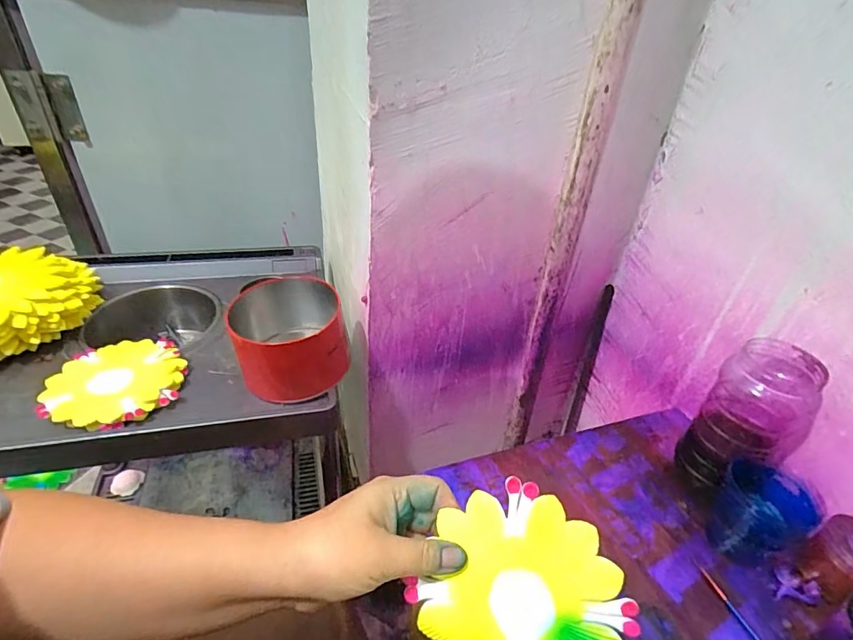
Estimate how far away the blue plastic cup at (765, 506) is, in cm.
43.5
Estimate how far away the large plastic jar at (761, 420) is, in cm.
46.6
